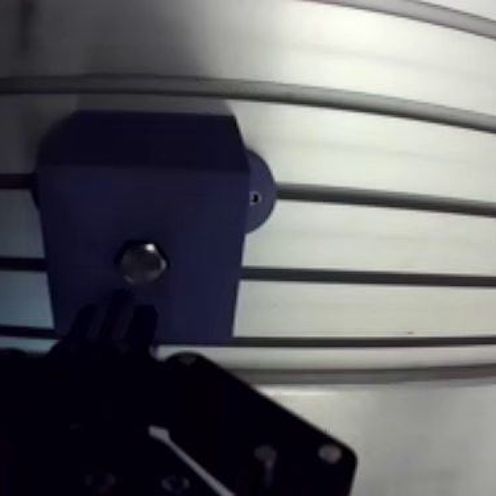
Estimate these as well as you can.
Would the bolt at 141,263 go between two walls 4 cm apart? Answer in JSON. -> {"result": true}
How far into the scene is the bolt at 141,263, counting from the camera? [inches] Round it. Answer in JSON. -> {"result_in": 7}
